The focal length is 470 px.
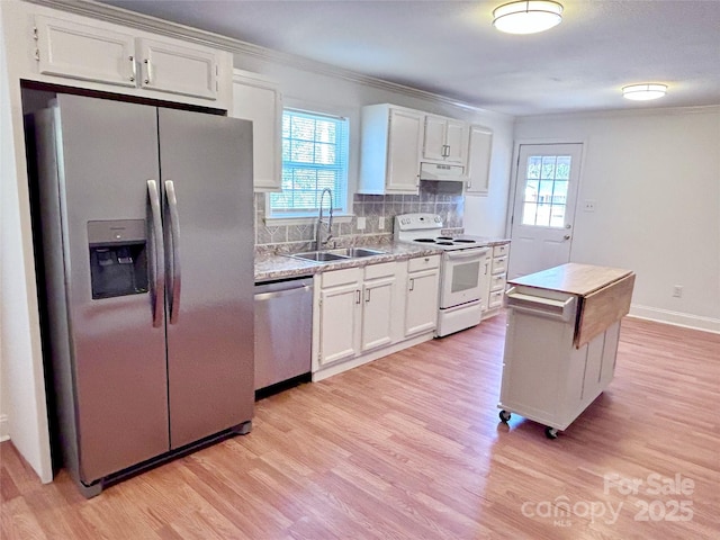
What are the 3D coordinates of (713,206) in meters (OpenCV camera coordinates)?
(3.74, -0.67, 5.01)

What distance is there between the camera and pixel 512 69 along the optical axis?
146 inches

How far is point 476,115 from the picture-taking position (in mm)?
5742

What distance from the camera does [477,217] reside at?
6102mm

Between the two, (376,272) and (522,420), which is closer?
(522,420)

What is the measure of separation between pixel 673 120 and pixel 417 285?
351cm

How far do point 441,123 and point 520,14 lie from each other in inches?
91.3

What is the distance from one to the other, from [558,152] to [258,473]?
5.35 m

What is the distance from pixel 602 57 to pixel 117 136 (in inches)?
124

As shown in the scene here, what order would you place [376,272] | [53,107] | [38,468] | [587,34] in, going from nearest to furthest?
[53,107]
[38,468]
[587,34]
[376,272]

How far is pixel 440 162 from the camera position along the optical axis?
475 centimetres

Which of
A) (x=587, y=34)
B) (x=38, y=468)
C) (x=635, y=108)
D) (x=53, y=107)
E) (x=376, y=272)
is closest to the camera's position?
(x=53, y=107)

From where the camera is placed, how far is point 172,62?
2408mm

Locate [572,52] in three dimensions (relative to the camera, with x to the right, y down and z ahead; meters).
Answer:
(1.42, -1.46, 3.17)

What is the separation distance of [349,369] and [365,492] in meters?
1.49

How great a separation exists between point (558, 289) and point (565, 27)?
1.49 metres

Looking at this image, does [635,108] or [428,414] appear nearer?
[428,414]

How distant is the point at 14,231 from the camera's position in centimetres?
214

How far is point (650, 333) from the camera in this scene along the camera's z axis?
16.4 ft

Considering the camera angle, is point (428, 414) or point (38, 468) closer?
point (38, 468)

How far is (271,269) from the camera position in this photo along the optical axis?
9.97 ft

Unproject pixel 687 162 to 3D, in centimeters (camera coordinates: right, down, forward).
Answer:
(354, -116, 511)

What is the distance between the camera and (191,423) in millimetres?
2480
